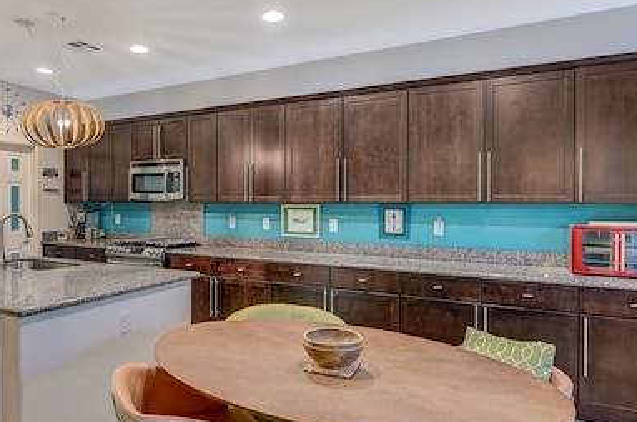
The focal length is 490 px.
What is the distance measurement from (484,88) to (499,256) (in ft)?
4.21

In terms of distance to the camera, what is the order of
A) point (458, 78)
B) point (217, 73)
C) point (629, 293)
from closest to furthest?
1. point (629, 293)
2. point (458, 78)
3. point (217, 73)

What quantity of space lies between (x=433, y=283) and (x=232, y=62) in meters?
2.77

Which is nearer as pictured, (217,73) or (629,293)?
(629,293)

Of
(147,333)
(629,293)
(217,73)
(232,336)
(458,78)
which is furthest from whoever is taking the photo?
(217,73)

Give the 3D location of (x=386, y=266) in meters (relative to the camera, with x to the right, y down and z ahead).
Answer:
(0.48, 0.42, 3.78)

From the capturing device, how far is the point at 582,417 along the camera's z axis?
3.35 m

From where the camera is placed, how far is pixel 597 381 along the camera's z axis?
10.8 ft

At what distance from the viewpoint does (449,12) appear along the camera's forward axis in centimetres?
365

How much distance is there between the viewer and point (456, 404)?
62.0 inches

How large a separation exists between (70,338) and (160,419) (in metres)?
1.00

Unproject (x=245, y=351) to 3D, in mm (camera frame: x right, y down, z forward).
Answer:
(-311, 578, 1980)

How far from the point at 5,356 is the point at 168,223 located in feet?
11.5

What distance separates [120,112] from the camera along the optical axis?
5.81 m

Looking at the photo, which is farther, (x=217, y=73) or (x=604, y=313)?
(x=217, y=73)

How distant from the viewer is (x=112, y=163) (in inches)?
212

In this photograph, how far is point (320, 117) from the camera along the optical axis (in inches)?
171

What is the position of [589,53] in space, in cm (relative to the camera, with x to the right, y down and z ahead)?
(188, -112, 385)

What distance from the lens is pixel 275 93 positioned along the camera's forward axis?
4919 mm

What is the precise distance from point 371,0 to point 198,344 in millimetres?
2535

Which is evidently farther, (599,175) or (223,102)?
(223,102)

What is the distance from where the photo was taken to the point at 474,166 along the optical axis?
3837 millimetres

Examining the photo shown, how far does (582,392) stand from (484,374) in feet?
6.09
